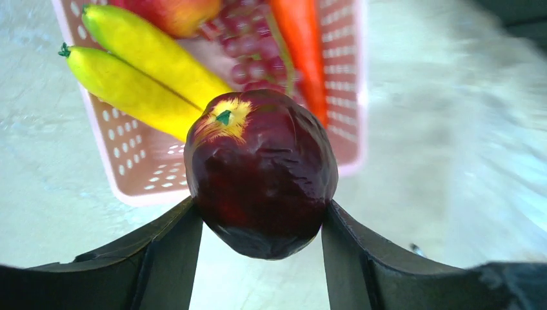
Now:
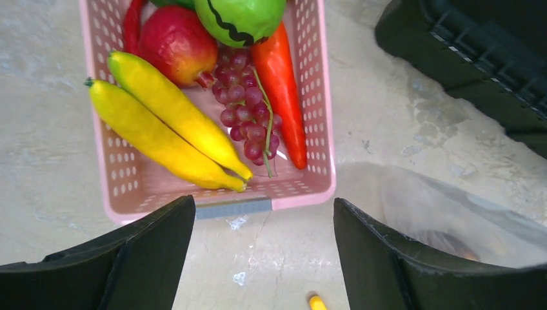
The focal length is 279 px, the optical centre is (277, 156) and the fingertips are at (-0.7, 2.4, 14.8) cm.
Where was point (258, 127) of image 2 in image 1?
[274, 86]
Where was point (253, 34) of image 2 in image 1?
out of view
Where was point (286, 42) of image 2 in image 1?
out of view
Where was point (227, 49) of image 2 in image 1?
out of view
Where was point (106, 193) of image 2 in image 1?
[111, 173]
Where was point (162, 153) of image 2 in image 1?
[166, 122]
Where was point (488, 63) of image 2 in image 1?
out of view
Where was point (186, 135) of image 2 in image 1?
[191, 99]
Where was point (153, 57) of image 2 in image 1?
[141, 5]
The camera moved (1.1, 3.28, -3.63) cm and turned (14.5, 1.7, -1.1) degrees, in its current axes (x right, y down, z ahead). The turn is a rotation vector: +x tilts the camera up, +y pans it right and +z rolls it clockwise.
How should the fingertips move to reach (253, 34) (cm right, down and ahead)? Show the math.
Match in image 1: out of view, so can't triangulate
Depth by eye ≈ 24.1 cm
Right of the camera = (x − centre x) × depth ÷ focal length = (253 − 277) × 24.1 ÷ 279 = -2.1 cm
Down from the camera = (y − centre y) × depth ÷ focal length = (34 − 156) × 24.1 ÷ 279 = -10.5 cm
From the fingertips = (right, down, depth) − fingertips = (-2.1, -10.5, 24.1) − (-0.7, 2.4, 14.8) = (-1.4, -12.9, 9.3) cm
Would closing now pinch that exact spot? no
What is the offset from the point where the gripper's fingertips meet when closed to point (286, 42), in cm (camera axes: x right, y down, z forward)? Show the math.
Match in image 1: out of view, so can't triangulate
Depth by eye ≈ 30.0 cm
Right of the camera = (x − centre x) × depth ÷ focal length = (286 − 277) × 30.0 ÷ 279 = 1.0 cm
Down from the camera = (y − centre y) × depth ÷ focal length = (42 − 156) × 30.0 ÷ 279 = -12.3 cm
From the fingertips = (right, down, depth) − fingertips = (1.0, -12.3, 30.0) − (-0.7, 2.4, 14.8) = (1.7, -14.7, 15.2) cm
Would closing now pinch that exact spot? no
